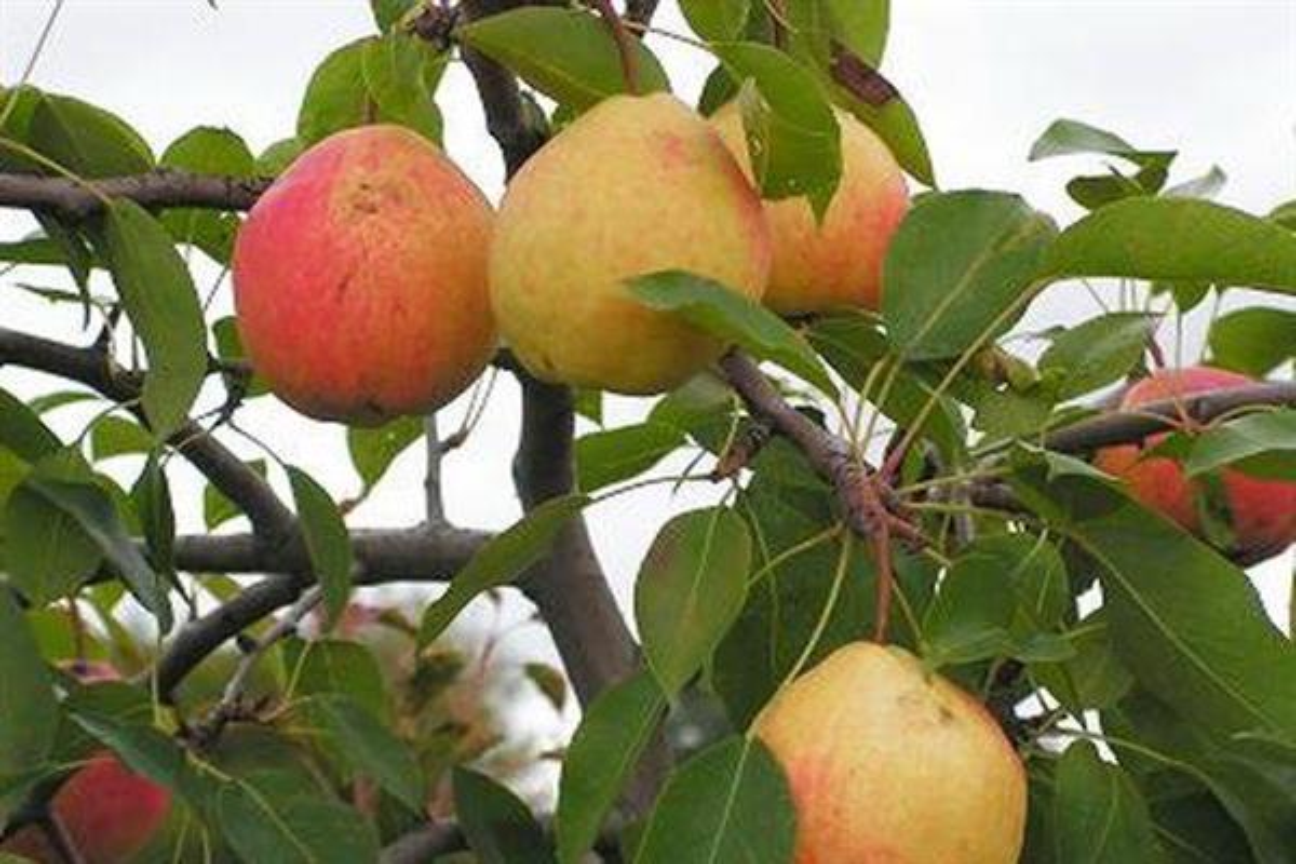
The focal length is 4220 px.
> What distance separates the green leaf at <158, 312> from the camera?
116.1 cm, roughly.
> Which one is closer up, the red blushed pear at <618, 238> or the point at <763, 491>?
The red blushed pear at <618, 238>, by the look of it.
> How far off is the green leaf at <158, 312> from the red blushed pear at <618, 238>?
My estimate is 18.9 cm.
> What's the depth of the cluster of pear at <538, 264> in this frame?
Roughly 102.3 cm.
> Give the 3D distance separating the cluster of pear at <538, 264> and the ripe pear at <366, 279>.
Close to 6.7 cm.
> What's the distance from my viewpoint to the ripe pear at <366, 279>?
I'd estimate 107.2 cm.
> Give me the depth of the point at <381, 260>.
The camera is 107.1 cm from the point at <381, 260>.
> Tell me the distance between the camera and the point at <726, 592>.
It's 105.6 cm away.
